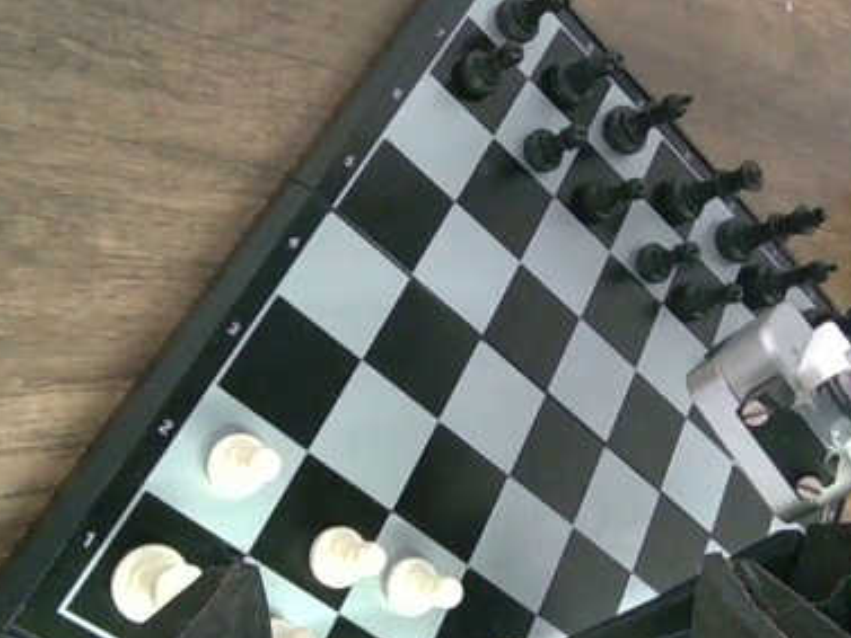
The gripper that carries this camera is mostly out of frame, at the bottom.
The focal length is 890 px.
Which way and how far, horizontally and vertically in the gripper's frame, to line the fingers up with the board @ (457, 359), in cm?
Left: 0.8 cm, down: 6.5 cm.
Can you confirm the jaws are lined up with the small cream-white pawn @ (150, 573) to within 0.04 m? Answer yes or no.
No.
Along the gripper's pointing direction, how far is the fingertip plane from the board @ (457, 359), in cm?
Around 17.4 cm.
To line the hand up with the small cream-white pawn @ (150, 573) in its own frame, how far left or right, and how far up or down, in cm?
Left: 7.8 cm, down: 7.5 cm.
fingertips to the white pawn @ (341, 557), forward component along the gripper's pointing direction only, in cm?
Around 11.2 cm.
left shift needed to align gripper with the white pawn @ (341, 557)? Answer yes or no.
Yes.
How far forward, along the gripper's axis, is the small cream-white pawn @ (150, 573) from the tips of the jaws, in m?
Around 0.088 m.
